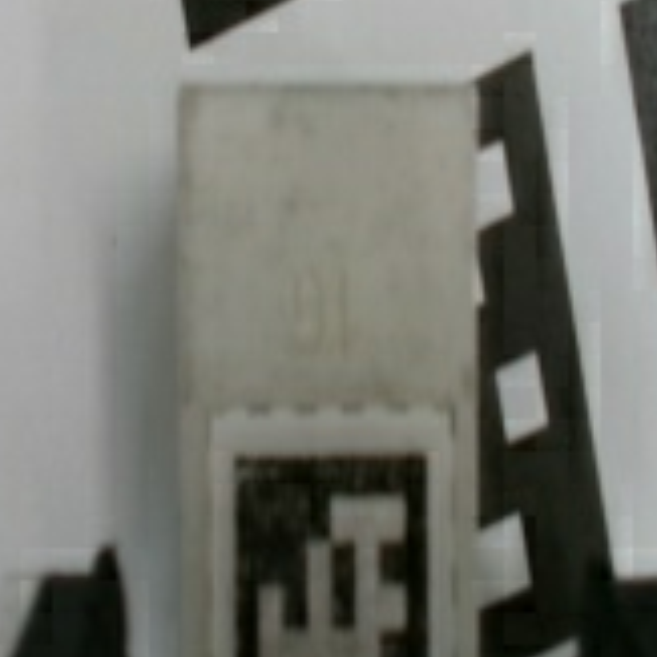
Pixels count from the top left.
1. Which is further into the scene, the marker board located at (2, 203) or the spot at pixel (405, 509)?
marker board located at (2, 203)
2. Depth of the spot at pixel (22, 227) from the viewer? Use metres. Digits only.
0.093
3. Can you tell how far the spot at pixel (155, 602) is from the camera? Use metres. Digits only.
0.095
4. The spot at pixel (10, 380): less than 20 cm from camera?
yes
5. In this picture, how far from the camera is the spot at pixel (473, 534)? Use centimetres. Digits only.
6.5
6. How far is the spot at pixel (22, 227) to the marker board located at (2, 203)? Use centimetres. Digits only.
0.4
